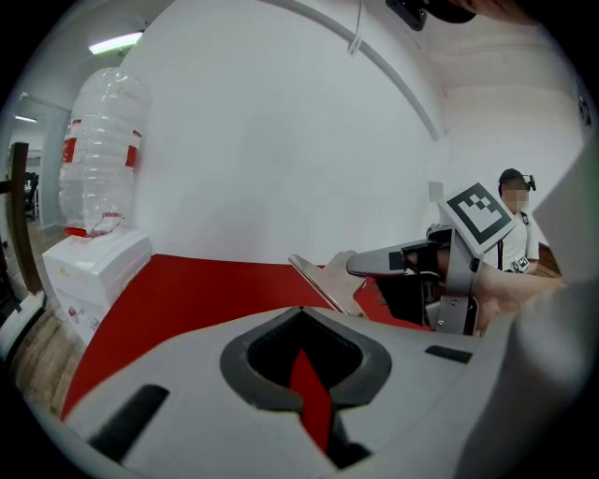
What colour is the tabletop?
Red
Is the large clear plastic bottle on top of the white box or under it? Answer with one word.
On
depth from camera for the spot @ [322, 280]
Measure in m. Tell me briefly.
Close to 0.194 meters.
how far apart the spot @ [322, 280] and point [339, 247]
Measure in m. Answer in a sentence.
They're about 0.617 meters apart.
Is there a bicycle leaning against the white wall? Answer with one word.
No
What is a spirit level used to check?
Whether a surface is level or upright
